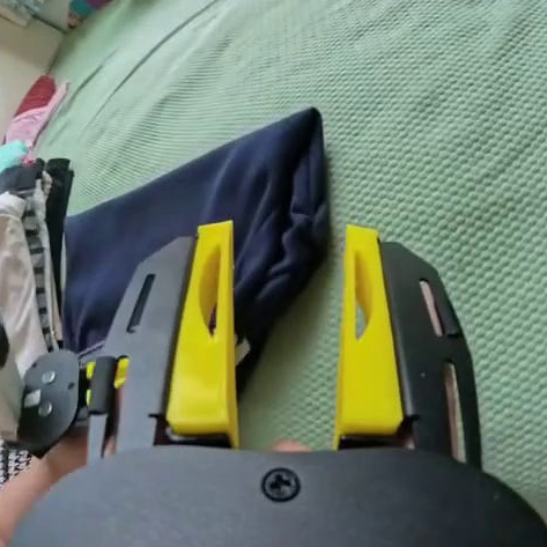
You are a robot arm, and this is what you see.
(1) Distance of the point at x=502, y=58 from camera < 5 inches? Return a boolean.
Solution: False
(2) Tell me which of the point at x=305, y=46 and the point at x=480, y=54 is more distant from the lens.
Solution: point at x=305, y=46
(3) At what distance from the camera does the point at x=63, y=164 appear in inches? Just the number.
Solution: 22.7
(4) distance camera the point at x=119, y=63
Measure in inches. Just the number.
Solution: 25.5
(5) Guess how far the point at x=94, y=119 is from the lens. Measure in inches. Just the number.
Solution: 24.1
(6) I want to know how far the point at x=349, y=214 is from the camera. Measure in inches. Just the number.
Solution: 9.3
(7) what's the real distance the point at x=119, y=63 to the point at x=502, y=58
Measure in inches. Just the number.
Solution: 32.3
